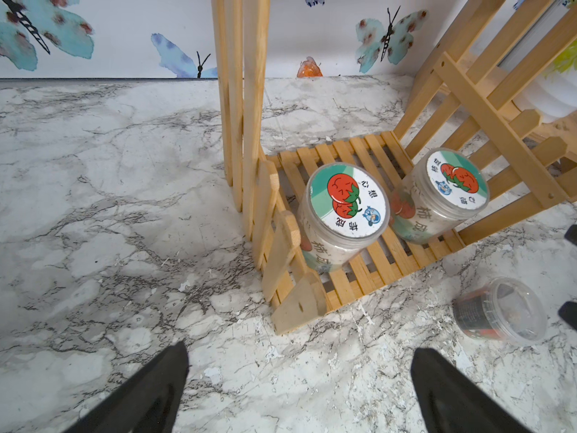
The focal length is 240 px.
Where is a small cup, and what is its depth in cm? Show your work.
Position in the image: (500, 311)
Opposite edges: (495, 339), (505, 277)
Span in pixels = sqrt((505 - 495)**2 + (339 - 277)**2) = 63 px
Actual span ~ 6.8 cm
Depth = focal length * actual span / span in pixels = 240 * 6.8 / 63 = 25.9 cm
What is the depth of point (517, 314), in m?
0.274
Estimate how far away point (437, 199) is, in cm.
25.7
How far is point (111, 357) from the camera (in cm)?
22.5
